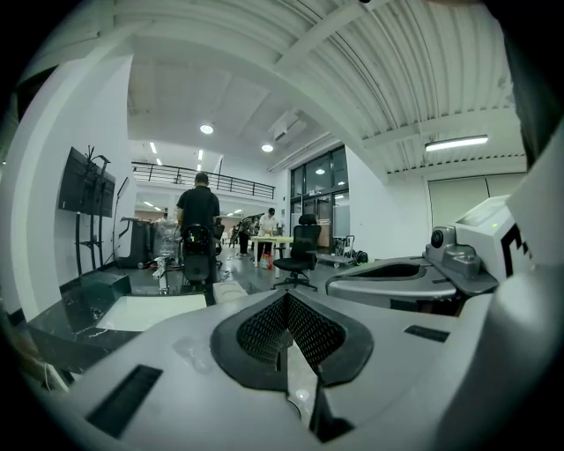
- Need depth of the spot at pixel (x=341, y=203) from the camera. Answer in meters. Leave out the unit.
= 4.655
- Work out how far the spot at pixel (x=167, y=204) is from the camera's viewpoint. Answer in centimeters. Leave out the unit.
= 425.0
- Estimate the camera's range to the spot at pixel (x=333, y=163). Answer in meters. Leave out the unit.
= 4.849
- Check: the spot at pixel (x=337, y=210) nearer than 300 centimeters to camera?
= no
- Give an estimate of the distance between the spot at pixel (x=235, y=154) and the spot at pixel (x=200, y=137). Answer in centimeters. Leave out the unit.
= 179.6
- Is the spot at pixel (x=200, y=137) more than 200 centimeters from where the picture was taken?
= yes
